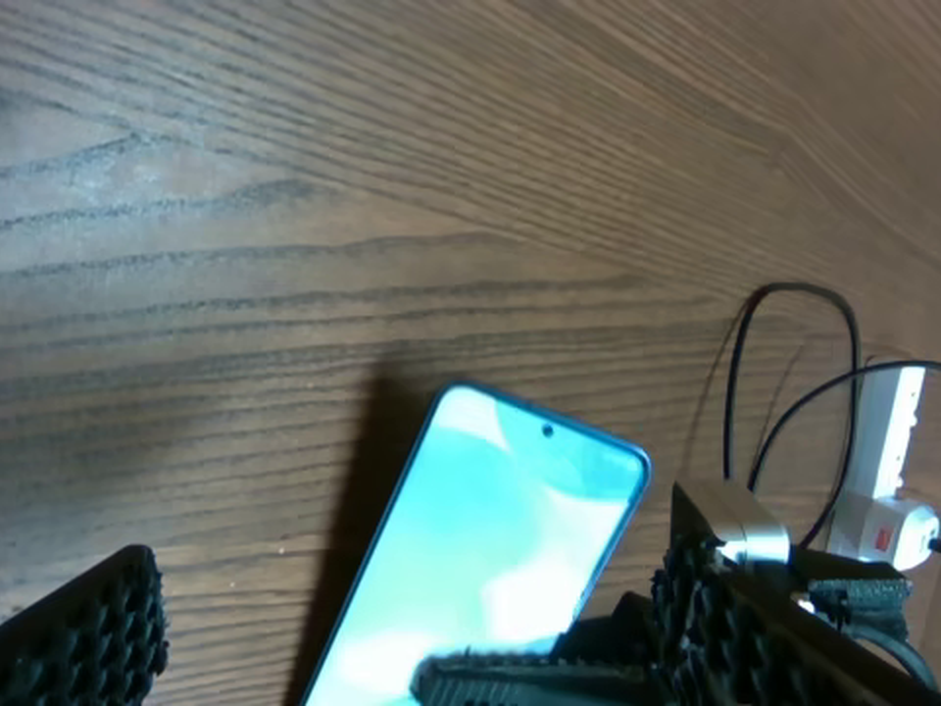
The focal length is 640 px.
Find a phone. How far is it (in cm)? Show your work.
Position in the image: (520, 489)
Edges: (377, 533), (572, 621)
Apparent span = √((572 − 377)² + (621 − 533)²) = 214 px
Actual span ≈ 7.5 cm
Distance from the camera = focal length × actual span / apparent span = 640 × 7.5 / 214 = 22.4 cm
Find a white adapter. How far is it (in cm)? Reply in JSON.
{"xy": [887, 526], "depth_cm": 48.9}
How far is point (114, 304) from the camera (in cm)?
17.4
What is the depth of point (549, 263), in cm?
27.1
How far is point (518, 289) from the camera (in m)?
0.26
